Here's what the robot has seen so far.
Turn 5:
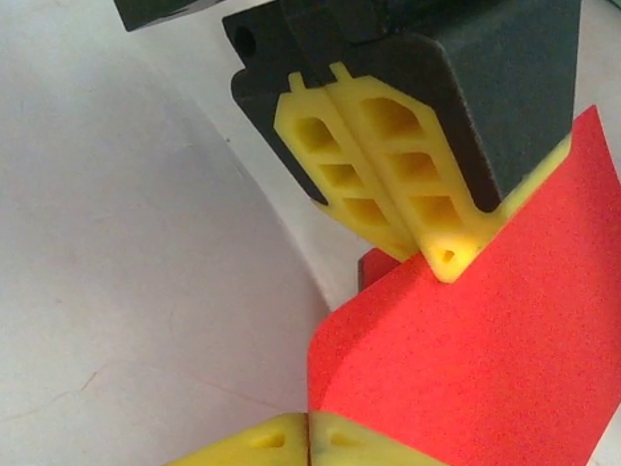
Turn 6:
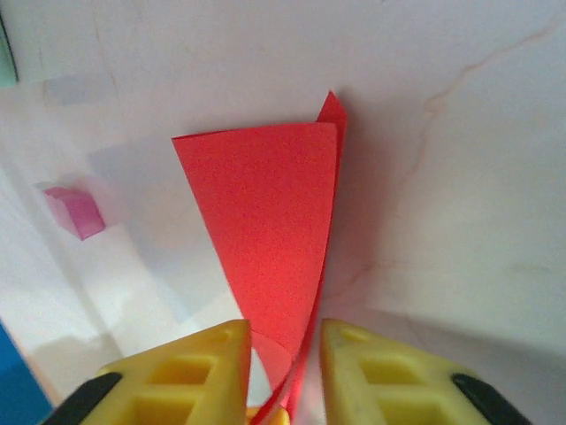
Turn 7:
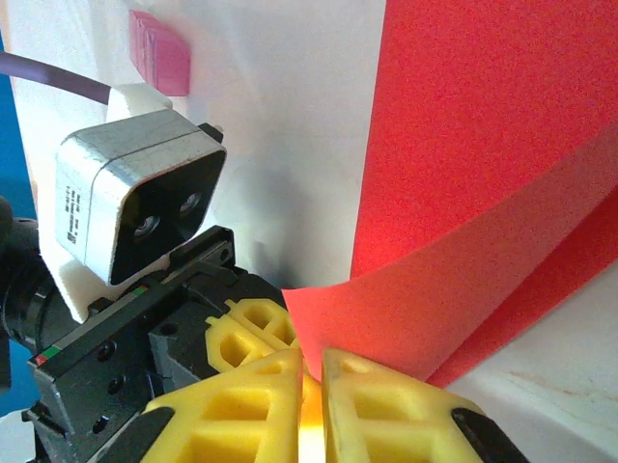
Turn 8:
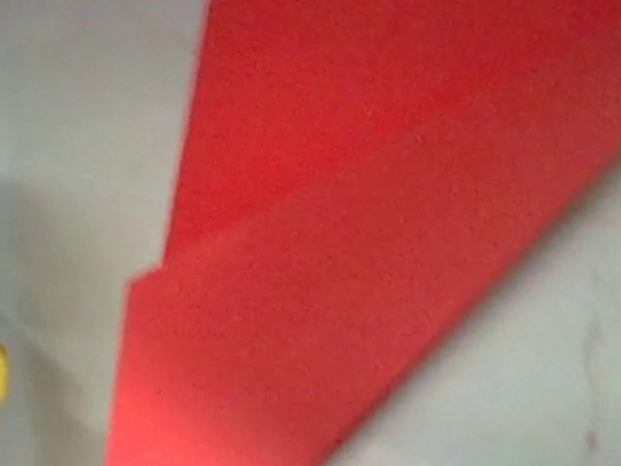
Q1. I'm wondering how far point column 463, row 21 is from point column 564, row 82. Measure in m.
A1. 0.02

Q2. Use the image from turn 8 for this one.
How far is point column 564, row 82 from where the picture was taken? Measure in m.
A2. 0.13

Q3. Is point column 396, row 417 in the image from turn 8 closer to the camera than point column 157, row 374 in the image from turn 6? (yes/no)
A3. No

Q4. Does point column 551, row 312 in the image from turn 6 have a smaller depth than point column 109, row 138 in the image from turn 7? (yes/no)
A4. Yes

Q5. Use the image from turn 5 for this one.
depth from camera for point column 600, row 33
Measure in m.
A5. 0.34

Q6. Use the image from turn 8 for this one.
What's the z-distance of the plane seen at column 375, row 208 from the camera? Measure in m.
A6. 0.15

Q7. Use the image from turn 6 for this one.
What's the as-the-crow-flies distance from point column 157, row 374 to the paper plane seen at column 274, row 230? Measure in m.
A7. 0.07

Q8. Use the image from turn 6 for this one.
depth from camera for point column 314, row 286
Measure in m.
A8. 0.13

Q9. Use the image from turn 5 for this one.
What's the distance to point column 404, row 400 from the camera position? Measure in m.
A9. 0.13

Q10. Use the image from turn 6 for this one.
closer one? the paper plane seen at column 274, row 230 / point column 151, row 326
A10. paper plane seen at column 274, row 230

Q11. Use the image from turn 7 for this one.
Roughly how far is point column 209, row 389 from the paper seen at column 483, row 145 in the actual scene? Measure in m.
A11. 0.08

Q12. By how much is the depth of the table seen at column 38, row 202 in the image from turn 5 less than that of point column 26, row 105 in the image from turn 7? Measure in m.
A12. 0.41

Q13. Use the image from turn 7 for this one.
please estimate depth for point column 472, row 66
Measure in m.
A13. 0.09

